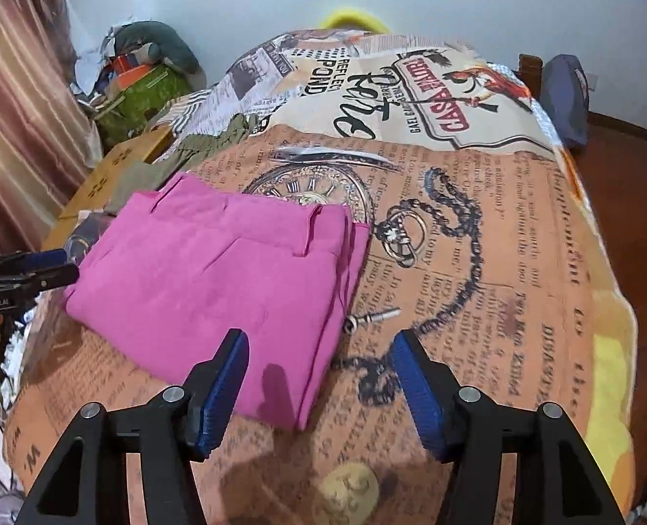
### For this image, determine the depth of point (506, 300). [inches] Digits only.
7.2

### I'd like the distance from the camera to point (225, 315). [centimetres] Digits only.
17.7

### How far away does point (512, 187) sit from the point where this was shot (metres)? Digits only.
0.235

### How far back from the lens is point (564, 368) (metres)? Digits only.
0.139

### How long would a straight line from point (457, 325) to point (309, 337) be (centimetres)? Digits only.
9.9

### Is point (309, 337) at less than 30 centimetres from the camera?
Yes.

